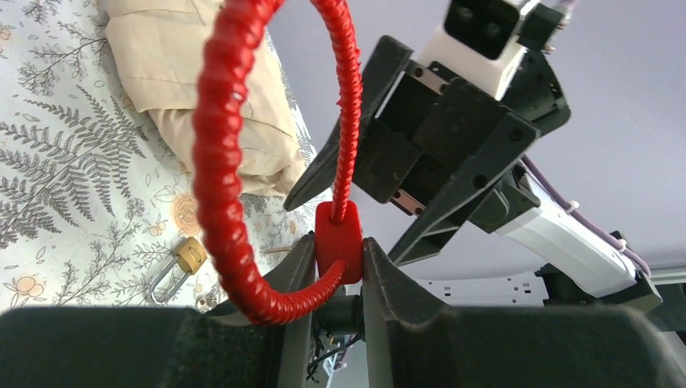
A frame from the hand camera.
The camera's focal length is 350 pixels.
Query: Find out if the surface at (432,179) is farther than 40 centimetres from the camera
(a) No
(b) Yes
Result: a
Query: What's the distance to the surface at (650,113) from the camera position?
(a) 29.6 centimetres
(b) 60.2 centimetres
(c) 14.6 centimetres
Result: b
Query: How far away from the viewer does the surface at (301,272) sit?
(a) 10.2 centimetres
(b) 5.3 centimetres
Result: a
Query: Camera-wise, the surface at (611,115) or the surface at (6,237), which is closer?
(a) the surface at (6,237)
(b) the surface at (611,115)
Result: a
